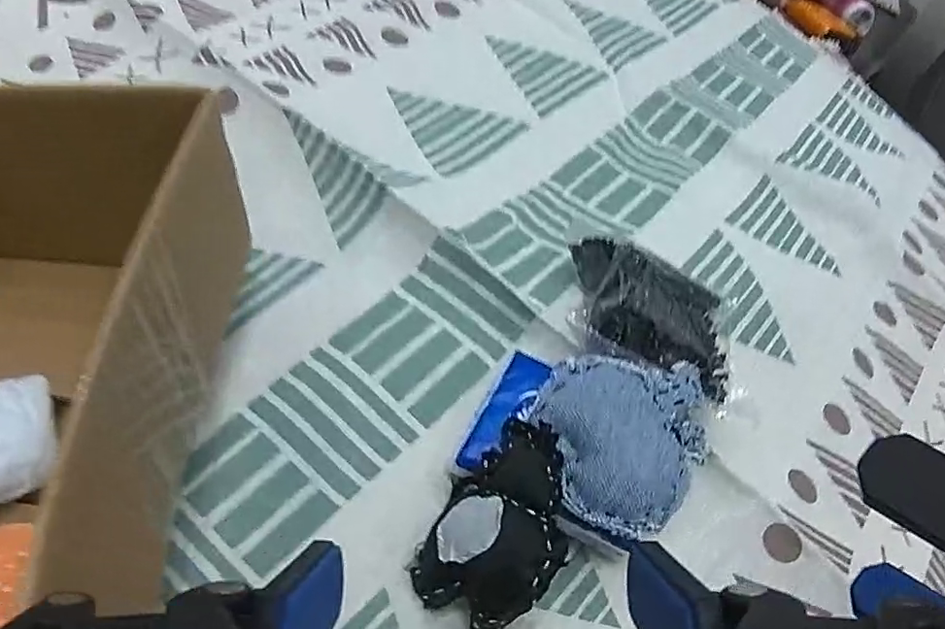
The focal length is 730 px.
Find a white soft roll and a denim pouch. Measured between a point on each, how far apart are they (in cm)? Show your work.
White soft roll: at (1, 436), depth: about 19.8 cm
Denim pouch: at (621, 446), depth: about 23.2 cm
Gap across the image: about 20.2 cm
Depth gap = 23.2 - 19.8 = 3.4 cm
Distance = sqrt(gap across the image^2 + depth gap^2) = sqrt(20.2^2 + 3.4^2) = 20.5 cm
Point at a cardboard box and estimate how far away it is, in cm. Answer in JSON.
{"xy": [176, 281], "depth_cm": 19.4}
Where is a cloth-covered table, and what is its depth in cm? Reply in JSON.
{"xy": [496, 57], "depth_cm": 39.2}
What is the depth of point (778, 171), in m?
0.387
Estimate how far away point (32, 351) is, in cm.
24.4
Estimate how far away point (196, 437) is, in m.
0.244
